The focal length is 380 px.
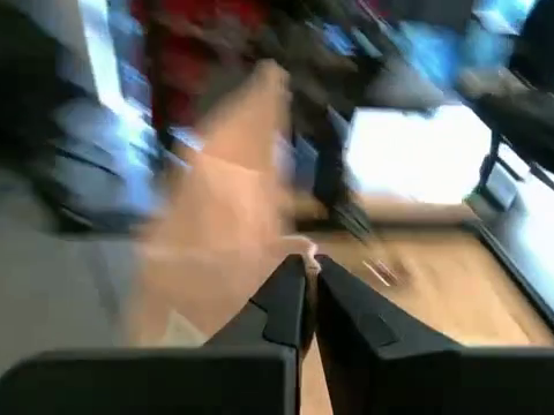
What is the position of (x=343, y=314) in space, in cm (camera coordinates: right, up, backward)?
(1.3, -2.1, -7.2)

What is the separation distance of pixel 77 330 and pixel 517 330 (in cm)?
153.1

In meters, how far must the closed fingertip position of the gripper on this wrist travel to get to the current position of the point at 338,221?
0.793

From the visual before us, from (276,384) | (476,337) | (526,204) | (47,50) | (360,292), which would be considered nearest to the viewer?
(276,384)

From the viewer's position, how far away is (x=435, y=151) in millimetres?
1260

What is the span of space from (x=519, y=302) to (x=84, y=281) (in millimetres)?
1702

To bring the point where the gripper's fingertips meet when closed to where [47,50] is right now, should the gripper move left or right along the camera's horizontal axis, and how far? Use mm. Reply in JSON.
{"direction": "left", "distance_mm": 1116}

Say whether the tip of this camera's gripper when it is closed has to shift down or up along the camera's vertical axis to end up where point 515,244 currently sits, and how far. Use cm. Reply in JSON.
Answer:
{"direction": "down", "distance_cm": 7.0}

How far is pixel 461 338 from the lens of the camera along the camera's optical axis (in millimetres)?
654

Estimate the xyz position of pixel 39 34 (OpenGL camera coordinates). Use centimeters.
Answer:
(-111.4, 81.5, -174.5)

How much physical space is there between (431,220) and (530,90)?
821mm

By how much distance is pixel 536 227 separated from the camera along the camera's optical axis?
0.953 metres

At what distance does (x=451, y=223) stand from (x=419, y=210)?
0.082 metres

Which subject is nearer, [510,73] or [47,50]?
[510,73]

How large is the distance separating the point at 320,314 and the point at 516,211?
1.111 metres

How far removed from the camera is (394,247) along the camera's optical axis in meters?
0.846

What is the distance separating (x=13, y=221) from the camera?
2050 mm

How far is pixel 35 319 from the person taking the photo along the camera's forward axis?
1545mm

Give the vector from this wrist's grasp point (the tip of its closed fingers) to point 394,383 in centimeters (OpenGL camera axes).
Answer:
(0.6, -0.5, 5.8)

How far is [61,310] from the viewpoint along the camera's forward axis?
1590mm

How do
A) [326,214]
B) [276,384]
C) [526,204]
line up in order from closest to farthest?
[276,384], [326,214], [526,204]

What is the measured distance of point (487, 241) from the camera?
871 millimetres

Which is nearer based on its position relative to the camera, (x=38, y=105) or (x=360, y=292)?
(x=360, y=292)

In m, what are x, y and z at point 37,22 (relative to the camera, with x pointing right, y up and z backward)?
(-1.113, 0.860, -1.726)

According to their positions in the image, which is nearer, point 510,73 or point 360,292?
point 360,292

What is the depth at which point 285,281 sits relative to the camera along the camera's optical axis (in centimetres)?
8.4

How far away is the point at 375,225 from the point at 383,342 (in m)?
0.870
